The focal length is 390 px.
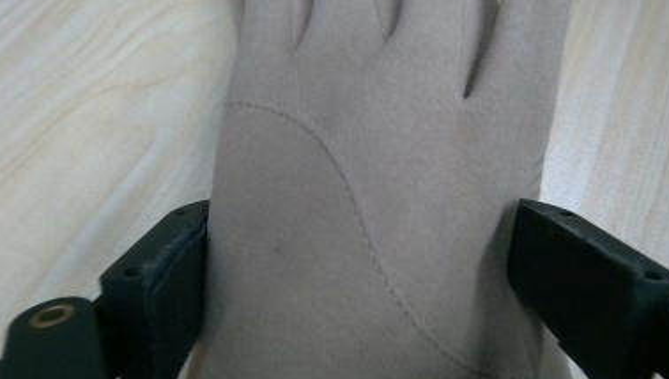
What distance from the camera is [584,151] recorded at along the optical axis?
12.8 centimetres

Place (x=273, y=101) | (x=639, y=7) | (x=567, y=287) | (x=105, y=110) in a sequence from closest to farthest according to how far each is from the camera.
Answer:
(x=567, y=287) → (x=273, y=101) → (x=105, y=110) → (x=639, y=7)

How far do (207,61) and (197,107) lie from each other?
0.018 metres

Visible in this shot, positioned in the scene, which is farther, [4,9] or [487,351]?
[4,9]

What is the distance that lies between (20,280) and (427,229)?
0.108 meters

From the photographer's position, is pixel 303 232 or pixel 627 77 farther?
pixel 627 77

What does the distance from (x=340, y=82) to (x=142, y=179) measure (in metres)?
0.065

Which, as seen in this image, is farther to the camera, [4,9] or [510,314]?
[4,9]

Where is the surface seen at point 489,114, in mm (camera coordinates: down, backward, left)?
(-20, -103, -41)

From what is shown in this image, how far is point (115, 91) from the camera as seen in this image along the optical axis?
0.123 meters

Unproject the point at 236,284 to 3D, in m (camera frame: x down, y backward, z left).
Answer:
(0.021, -0.082, 0.021)

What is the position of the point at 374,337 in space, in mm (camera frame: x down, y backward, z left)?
(31, -80, -8)

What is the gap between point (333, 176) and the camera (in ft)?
0.301

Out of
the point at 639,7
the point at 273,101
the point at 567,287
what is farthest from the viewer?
the point at 639,7

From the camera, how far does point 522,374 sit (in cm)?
8.3

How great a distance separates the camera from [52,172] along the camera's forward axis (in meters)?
0.112

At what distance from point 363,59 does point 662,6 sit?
0.134 metres

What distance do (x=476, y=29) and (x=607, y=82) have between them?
61 millimetres

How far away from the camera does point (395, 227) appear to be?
0.291ft

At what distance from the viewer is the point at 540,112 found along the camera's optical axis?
11.3cm

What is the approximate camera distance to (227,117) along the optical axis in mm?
101

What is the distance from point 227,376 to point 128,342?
0.025 m

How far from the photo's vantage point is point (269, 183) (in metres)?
0.091
